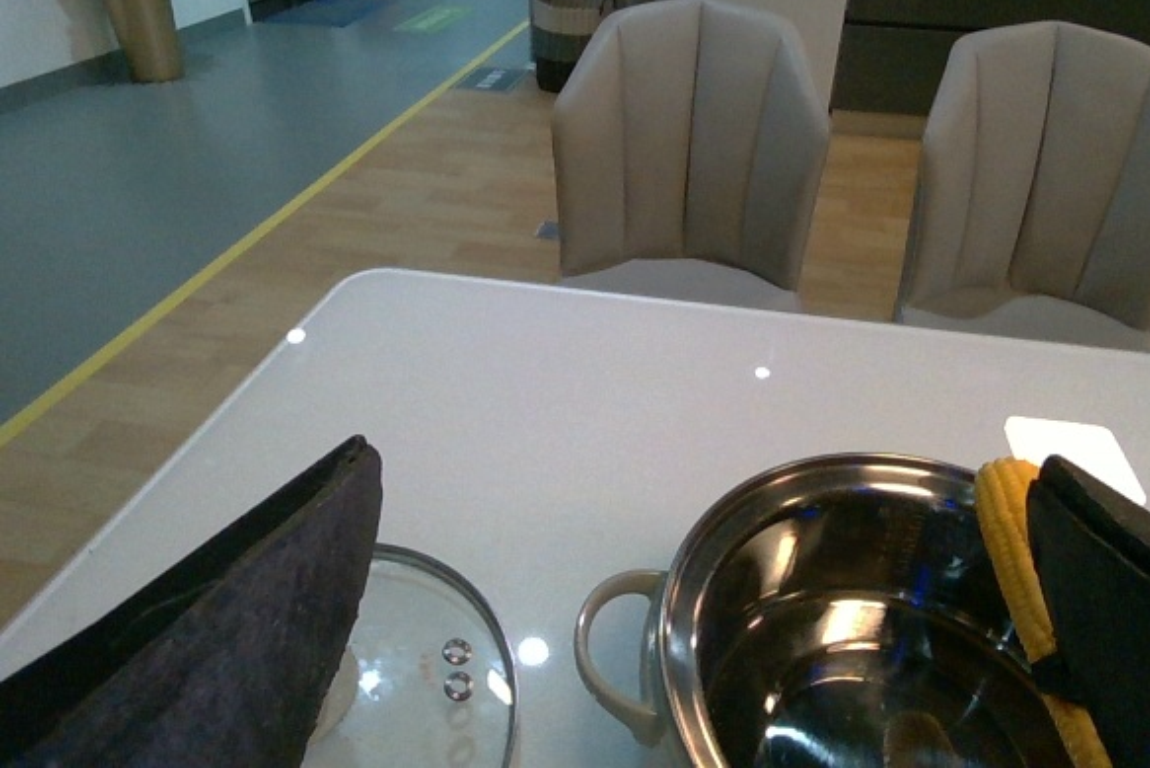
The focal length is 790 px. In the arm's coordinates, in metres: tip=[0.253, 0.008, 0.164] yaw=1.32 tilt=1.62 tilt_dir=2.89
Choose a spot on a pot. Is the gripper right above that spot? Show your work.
Pot: at (831, 628)
Going straight down, the gripper lands: below the picture
Error right in the picture ≈ 0.106 m
Error up in the picture ≈ 0.210 m
Picture right, in the arm's axes = (cos(yaw), sin(yaw)) = (cos(1.32), sin(1.32)) = (0.248, 0.969)
Picture up, in the arm's axes = (-sin(yaw), cos(yaw)) = (-0.969, 0.248)
Move = error right × picture right + error up × picture up = 0.106 × (0.248, 0.969) + 0.210 × (-0.969, 0.248) = (-0.177, 0.155) m
Goal = tip + move = (0.253, 0.008) + (-0.177, 0.155) = (0.076, 0.163) m
Length of the move = √((-0.177)² + 0.155²) = 0.235 m
Lined up (within 0.02 m)? 0.235 ≥ 0.02, so no
